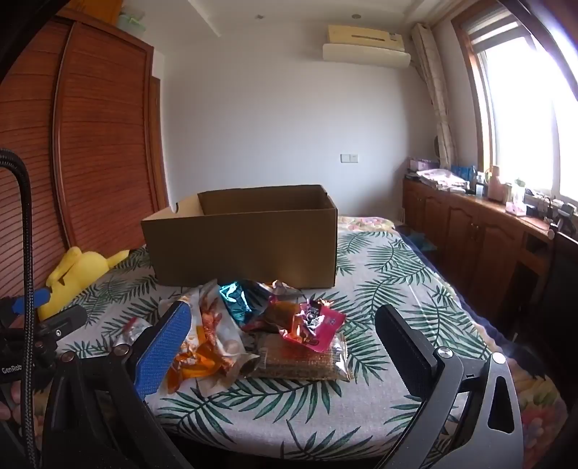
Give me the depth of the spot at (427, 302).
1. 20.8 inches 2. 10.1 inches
2
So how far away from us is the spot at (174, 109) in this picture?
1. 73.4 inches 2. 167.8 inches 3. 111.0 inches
1
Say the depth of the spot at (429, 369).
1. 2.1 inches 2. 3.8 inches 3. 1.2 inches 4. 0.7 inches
1
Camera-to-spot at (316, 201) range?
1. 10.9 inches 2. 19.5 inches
2
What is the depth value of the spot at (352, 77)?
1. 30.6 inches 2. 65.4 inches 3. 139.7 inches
2
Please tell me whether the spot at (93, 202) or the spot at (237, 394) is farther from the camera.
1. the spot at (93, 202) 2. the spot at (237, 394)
1
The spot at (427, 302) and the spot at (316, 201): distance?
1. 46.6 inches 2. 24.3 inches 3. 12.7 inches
3
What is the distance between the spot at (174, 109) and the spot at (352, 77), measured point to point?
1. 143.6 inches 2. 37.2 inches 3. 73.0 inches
3
